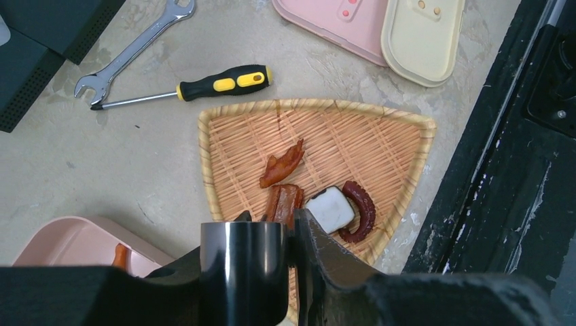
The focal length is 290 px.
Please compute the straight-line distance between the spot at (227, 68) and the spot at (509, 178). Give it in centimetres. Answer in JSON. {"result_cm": 34.5}
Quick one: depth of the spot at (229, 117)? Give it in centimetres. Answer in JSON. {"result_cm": 29.3}
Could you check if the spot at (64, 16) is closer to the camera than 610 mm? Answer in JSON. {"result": true}
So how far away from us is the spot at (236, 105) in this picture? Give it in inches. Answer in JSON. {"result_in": 11.4}
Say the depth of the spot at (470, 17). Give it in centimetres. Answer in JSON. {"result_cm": 36.3}
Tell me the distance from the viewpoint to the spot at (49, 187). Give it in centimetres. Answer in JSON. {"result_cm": 30.8}
